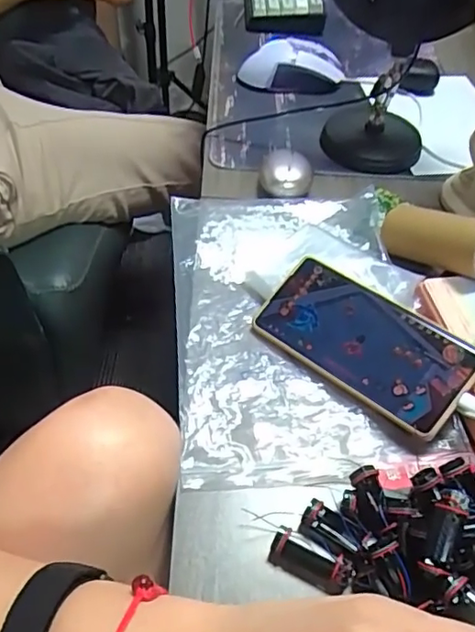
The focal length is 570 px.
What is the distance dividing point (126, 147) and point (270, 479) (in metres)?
0.886

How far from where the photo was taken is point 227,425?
38.7 centimetres

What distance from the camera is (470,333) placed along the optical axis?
16.29 inches

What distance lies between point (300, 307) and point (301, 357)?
0.139 ft

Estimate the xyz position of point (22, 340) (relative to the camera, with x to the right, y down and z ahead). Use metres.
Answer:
(-0.354, 0.046, 0.940)

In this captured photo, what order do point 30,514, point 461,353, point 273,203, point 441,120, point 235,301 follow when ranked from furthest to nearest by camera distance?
point 441,120
point 273,203
point 235,301
point 461,353
point 30,514

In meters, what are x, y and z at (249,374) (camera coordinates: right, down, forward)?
(0.009, 0.046, 0.423)

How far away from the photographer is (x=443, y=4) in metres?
0.538

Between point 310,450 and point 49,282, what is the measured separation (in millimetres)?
723

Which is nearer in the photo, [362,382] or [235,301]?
[362,382]

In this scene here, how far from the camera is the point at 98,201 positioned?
108.5cm

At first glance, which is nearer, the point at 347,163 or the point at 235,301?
the point at 235,301

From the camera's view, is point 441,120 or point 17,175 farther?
point 17,175

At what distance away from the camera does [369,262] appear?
46.8 centimetres

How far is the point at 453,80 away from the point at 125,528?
27.71 inches

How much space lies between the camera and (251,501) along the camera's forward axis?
352 mm

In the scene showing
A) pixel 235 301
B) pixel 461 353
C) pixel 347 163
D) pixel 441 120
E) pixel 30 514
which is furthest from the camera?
pixel 441 120

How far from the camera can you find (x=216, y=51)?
792mm

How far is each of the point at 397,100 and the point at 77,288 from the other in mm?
573

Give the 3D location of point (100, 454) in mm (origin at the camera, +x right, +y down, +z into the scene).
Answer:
(-78, 81, 317)

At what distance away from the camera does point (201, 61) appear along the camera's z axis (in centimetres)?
127.2

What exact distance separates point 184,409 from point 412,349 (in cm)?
16.6

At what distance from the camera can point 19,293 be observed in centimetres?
94.2
